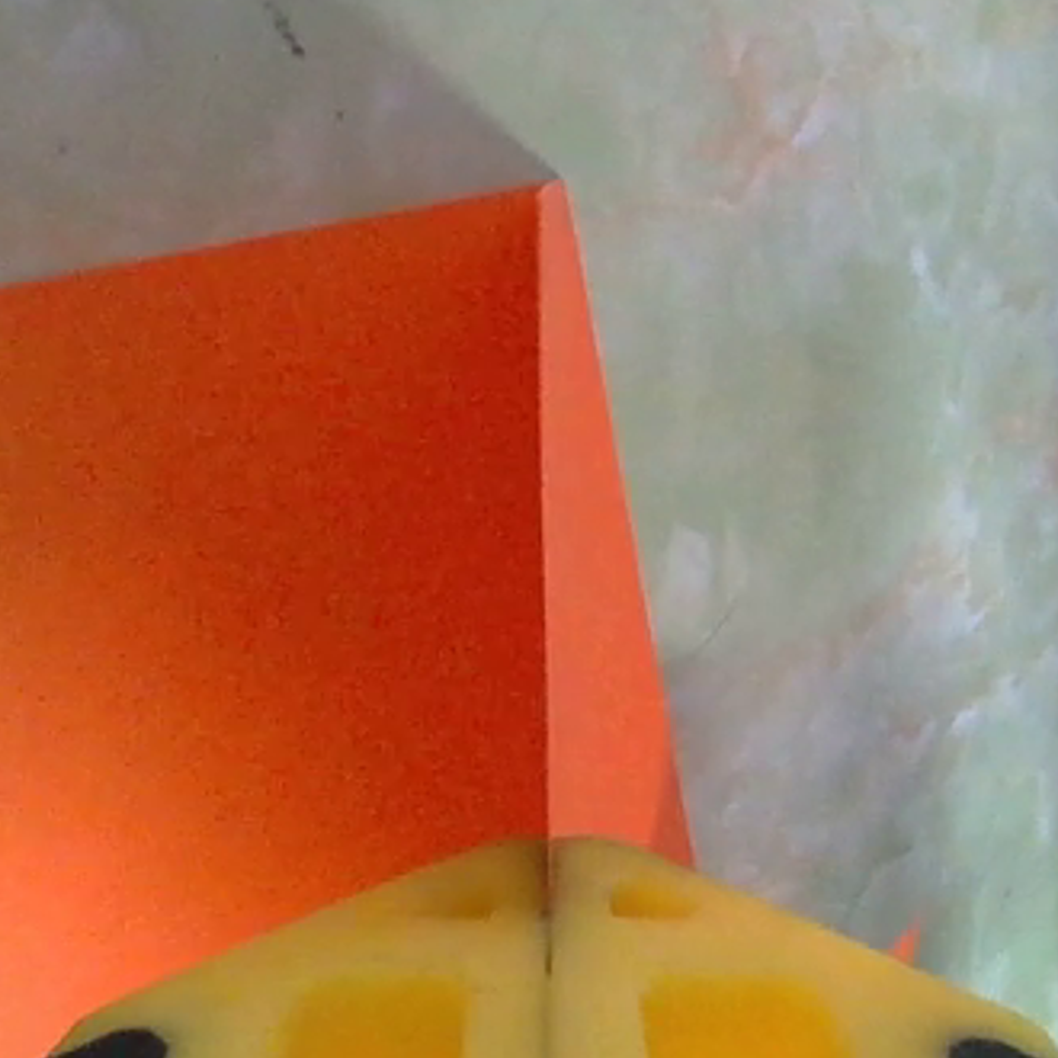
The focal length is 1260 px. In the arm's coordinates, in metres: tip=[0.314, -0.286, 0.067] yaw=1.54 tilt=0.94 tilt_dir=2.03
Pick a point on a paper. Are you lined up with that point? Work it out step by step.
Paper: at (219, 565)
Going straight down, the gripper lands at: (164, 683)
Offset right in the image ~ 0.007 m
Offset up in the image ~ 0.011 m
Image right, in the arm's axes = (cos(yaw), sin(yaw)) = (cos(1.54), sin(1.54)) = (0.031, 1.000)
Image up, in the arm's axes = (-sin(yaw), cos(yaw)) = (-1.000, 0.031)
Move = offset right * image right + offset up * image up = 0.007 * (0.031, 1.000) + 0.011 * (-1.000, 0.031) = (-0.011, 0.007) m
New position = tip + move = (0.314, -0.286) + (-0.011, 0.007) = (0.303, -0.279) m
Distance to move = sqrt((-0.011)**2 + 0.007**2) = 0.013 m
Lined up (within 0.02 m)? 0.013 < 0.02, so yes
